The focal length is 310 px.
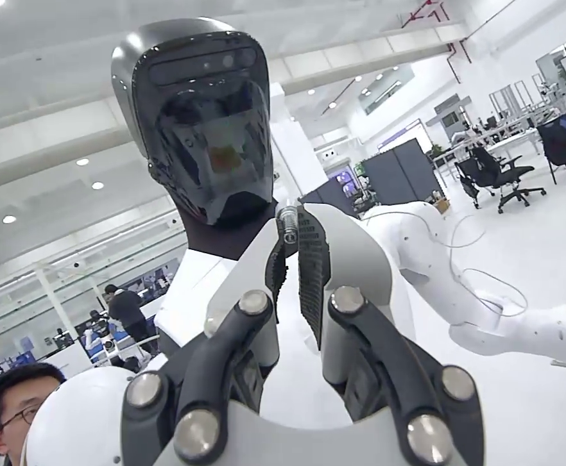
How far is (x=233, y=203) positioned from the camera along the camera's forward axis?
392 millimetres

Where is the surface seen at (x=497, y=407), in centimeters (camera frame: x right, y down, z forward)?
(101.6, 85.0, 135.2)

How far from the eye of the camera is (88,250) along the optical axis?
6.123m

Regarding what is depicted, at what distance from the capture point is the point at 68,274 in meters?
6.079

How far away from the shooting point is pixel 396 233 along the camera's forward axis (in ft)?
1.492

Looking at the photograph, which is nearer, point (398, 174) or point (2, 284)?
point (398, 174)

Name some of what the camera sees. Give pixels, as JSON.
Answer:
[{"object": "screw", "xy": [287, 215]}]

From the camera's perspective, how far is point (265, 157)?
1.287 ft

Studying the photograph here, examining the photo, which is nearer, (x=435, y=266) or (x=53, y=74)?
(x=435, y=266)

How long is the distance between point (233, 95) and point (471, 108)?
25.052 feet

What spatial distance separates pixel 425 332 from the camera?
96.35 inches

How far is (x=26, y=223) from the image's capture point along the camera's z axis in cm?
603.8

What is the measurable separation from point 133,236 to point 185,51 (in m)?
6.736

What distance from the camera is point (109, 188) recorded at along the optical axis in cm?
625.2

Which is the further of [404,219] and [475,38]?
[475,38]

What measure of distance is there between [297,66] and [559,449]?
6264 mm

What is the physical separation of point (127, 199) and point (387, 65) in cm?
602.0

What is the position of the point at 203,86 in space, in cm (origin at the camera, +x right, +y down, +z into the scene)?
(-8.5, -15.1, 32.2)
